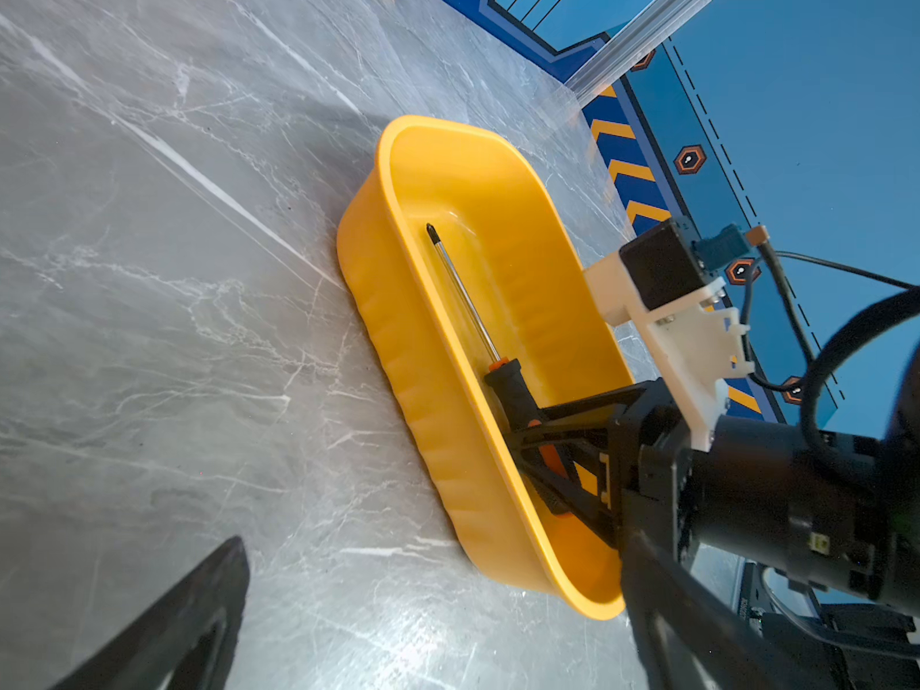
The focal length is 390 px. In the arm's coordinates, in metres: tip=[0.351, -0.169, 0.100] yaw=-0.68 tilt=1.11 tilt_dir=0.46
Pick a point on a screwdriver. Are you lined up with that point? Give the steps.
Screwdriver: pixel (503, 377)
Going straight down, the gripper lands at: (290, 562)
Error right in the image ~ 0.113 m
Error up in the image ~ 0.097 m
Image right, in the arm's axes = (cos(yaw), sin(yaw)) = (cos(-0.68), sin(-0.68)) = (0.778, -0.629)
Image up, in the arm's axes = (-sin(yaw), cos(yaw)) = (0.629, 0.778)
Move = error right * image right + error up * image up = 0.113 * (0.778, -0.629) + 0.097 * (0.629, 0.778) = (0.149, 0.004) m
New position = tip + move = (0.351, -0.169) + (0.149, 0.004) = (0.500, -0.165) m
Distance to move = sqrt(0.149**2 + 0.004**2) = 0.149 m
Lined up (within 0.02 m)? 0.149 >= 0.02, so no
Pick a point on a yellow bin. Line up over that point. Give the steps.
Yellow bin: pixel (449, 178)
Going straight down, the gripper lands at: (290, 562)
Error right in the image ~ 0.059 m
Error up in the image ~ 0.217 m
Image right, in the arm's axes = (cos(yaw), sin(yaw)) = (cos(-0.68), sin(-0.68)) = (0.778, -0.629)
Image up, in the arm's axes = (-sin(yaw), cos(yaw)) = (0.629, 0.778)
Move = error right * image right + error up * image up = 0.059 * (0.778, -0.629) + 0.217 * (0.629, 0.778) = (0.182, 0.132) m
New position = tip + move = (0.351, -0.169) + (0.182, 0.132) = (0.533, -0.037) m
Distance to move = sqrt(0.182**2 + 0.132**2) = 0.225 m
Lined up before moving (within 0.02 m)? 0.225 >= 0.02, so no
